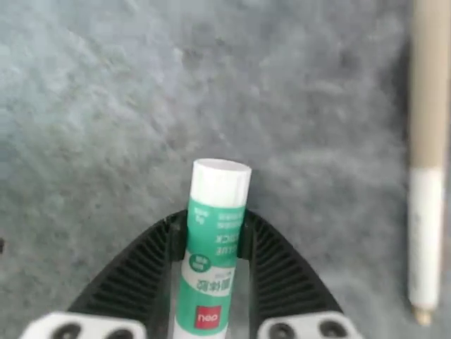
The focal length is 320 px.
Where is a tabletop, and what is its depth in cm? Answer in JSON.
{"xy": [92, 106], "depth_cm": 11.0}
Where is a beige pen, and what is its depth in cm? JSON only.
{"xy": [426, 141], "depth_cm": 10.8}
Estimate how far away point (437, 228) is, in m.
0.119
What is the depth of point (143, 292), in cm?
9.0
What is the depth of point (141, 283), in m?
0.093
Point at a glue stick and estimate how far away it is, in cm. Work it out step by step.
Location: (215, 234)
Edges: (186, 247), (236, 253)
Span in the image = √((236 - 186)² + (253 - 247)²) = 50 px
Physical span ≈ 1.9 cm
Depth = focal length · physical span / span in the image = 320 · 1.9 / 50 = 12.2 cm
